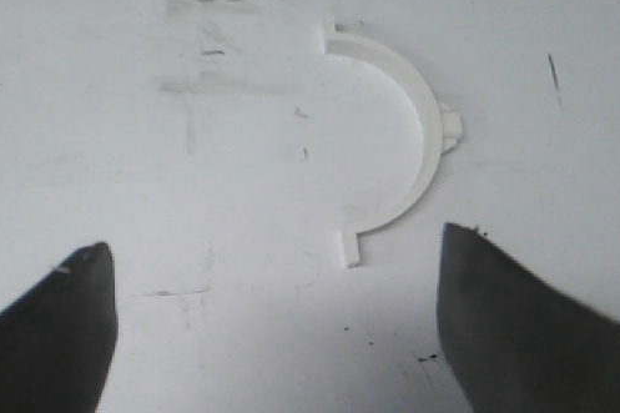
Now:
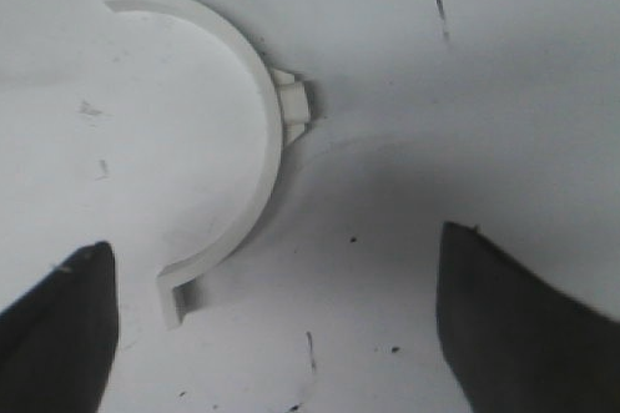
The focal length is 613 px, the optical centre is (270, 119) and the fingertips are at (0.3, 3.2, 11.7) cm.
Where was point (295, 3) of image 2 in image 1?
[452, 63]
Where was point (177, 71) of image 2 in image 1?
[364, 97]
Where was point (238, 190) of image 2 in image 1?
[399, 183]
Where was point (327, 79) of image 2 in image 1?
[471, 117]
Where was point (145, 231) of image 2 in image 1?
[329, 201]
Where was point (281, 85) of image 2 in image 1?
[444, 111]
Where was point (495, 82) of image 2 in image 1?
[596, 138]
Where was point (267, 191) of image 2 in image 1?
[424, 185]
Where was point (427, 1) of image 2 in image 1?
[545, 76]
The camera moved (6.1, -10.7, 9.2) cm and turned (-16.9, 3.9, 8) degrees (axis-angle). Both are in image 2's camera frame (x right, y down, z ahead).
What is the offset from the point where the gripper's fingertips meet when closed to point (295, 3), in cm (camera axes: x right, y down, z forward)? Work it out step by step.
Same point in image 1: (452, 63)
Lens distortion: small
With the camera's turn undone = (452, 63) rotated by (16.9, -3.9, -8) degrees = (397, -151)
Parallax in y = -151 − 3 = -154 px
Pixels from centre = -151 − 119 = -270 px
Depth = (focal length × move down − pixels from centre × move ahead) ÷ parallax = (613 × (-10.7) − (-270) × 9.2) ÷ (-154) = (-6559.1 − (-2484)) ÷ (-154) = -4075.1 ÷ (-154) = 26.5 cm
Right of the camera = (x − centre x) × depth ÷ focal length = (295 − 270) × 26.5 ÷ 613 = 1.1 cm
Down from the camera = (y − centre y) × depth ÷ focal length = (3 − 119) × 26.5 ÷ 613 = -5.0 cm
From the fingertips = (right, down, depth) − fingertips = (1.1, -5.0, 26.5) − (0.3, 3.2, 11.7) = (0.8, -8.2, 14.8) cm
Between the fingers? no
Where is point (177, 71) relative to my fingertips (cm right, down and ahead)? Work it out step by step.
Same point in image 1: (364, 97)
Lens distortion: small
With the camera's turn undone = (364, 97) rotated by (16.9, -3.9, -8) degrees = (308, -101)
Parallax in y = -101 − 71 = -172 px
Pixels from centre = -101 − 119 = -220 px
Depth = (focal length × move down − pixels from centre × move ahead) ÷ parallax = (613 × (-10.7) − (-220) × 9.2) ÷ (-172) = (-6559.1 − (-2024)) ÷ (-172) = -4535.1 ÷ (-172) = 26.4 cm
Right of the camera = (x − centre x) × depth ÷ focal length = (177 − 270) × 26.4 ÷ 613 = -4.0 cm
Down from the camera = (y − centre y) × depth ÷ focal length = (71 − 119) × 26.4 ÷ 613 = -2.1 cm
From the fingertips = (right, down, depth) − fingertips = (-4.0, -2.1, 26.4) − (0.3, 3.2, 11.7) = (-4.3, -5.3, 14.7) cm
Between the fingers? no
